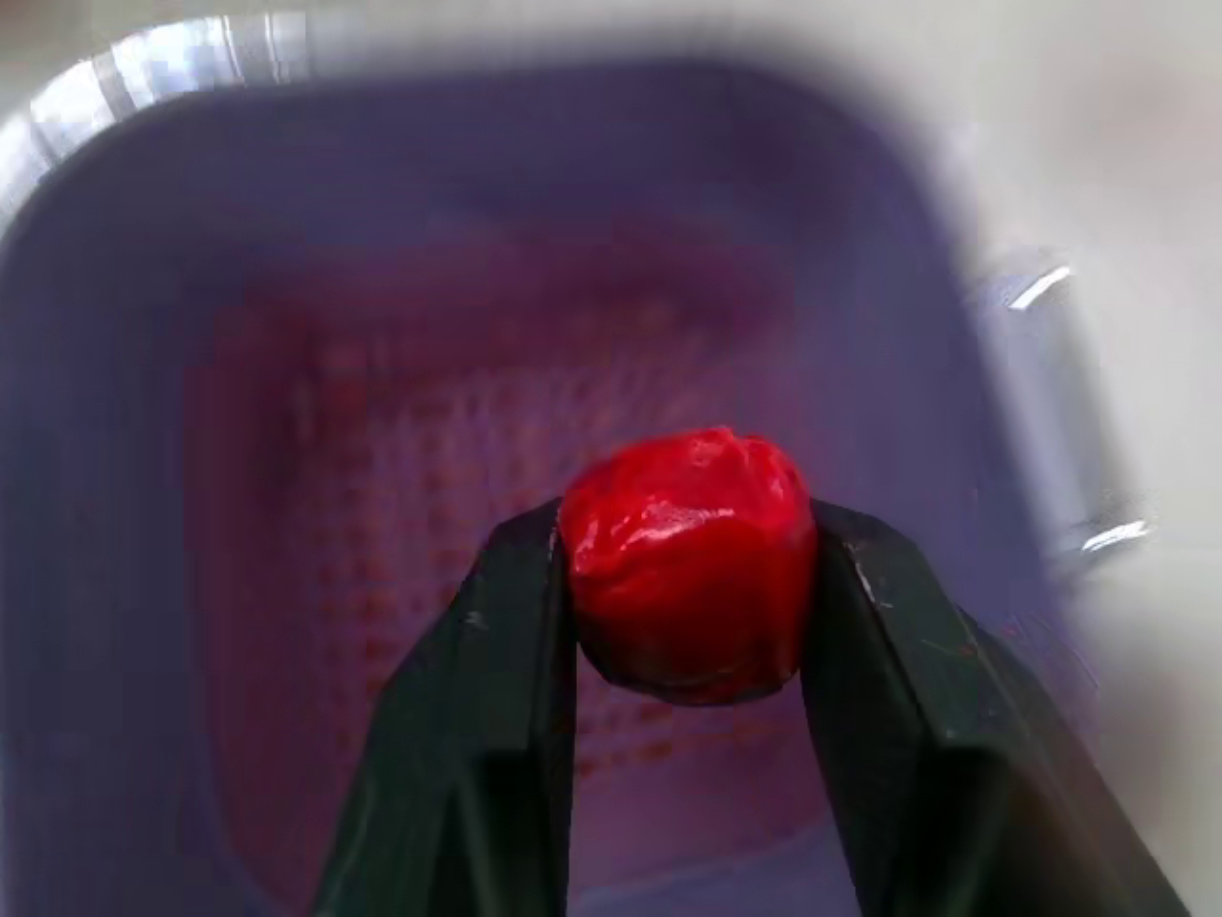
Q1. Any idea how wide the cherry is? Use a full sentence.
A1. Width-wise, the cherry comes in at 2.5 cm.

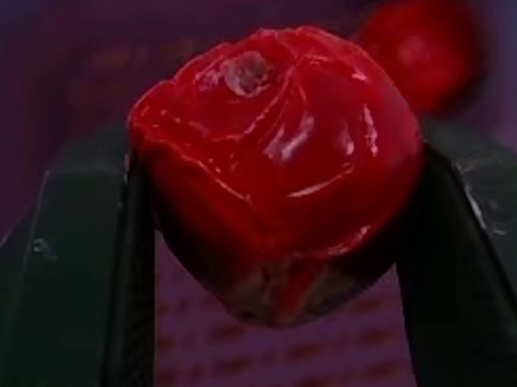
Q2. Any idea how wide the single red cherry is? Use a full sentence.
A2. Width-wise, the single red cherry comes in at 2.7 cm.

